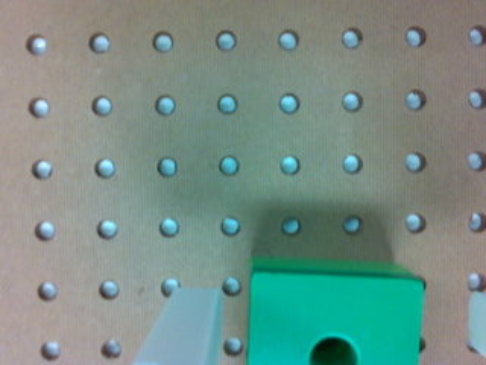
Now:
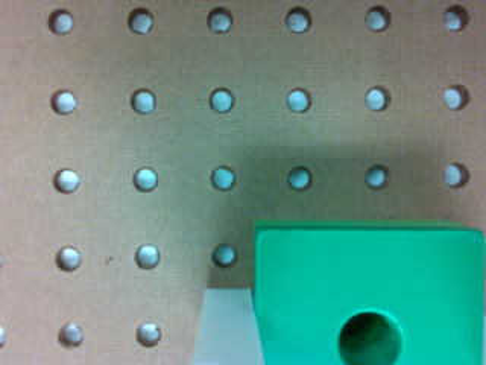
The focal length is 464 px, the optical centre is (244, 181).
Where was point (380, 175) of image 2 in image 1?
[355, 223]
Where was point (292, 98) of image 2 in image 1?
[285, 162]
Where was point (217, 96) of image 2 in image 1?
[225, 161]
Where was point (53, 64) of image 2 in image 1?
[96, 138]
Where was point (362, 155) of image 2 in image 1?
[340, 208]
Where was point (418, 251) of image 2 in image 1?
[376, 295]
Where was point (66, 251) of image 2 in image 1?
[107, 283]
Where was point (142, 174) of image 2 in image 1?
[166, 222]
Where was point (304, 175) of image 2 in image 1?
[295, 223]
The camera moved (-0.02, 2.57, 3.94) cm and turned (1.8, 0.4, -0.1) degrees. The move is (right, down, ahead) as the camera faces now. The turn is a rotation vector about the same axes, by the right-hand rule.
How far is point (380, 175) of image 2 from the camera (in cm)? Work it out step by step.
In image 1: (355, 223)
Lens distortion: small
Without the rotation = (355, 223) rotated by (-1.8, -0.4, 0.1) degrees = (352, 238)
Parallax in y = 238 - 175 = 63 px
Pixels from centre = 238 - 181 = 57 px
Depth = (focal length * move down - pixels from centre * move ahead) / parallax = (464 * 2.57 - 57 * 3.94) / 63 = (1192.48 - 224.58) / 63 = 967.9 / 63 = 15.4 cm
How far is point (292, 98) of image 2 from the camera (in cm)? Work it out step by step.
In image 1: (285, 162)
Lens distortion: small
Without the rotation = (285, 162) rotated by (-1.8, -0.4, 0.1) degrees = (282, 177)
Parallax in y = 177 - 98 = 79 px
Pixels from centre = 177 - 181 = -4 px
Depth = (focal length * move down - pixels from centre * move ahead) / parallax = (464 * 2.57 - (-4) * 3.94) / 79 = (1192.48 - (-15.76)) / 79 = 1208.24 / 79 = 15.3 cm
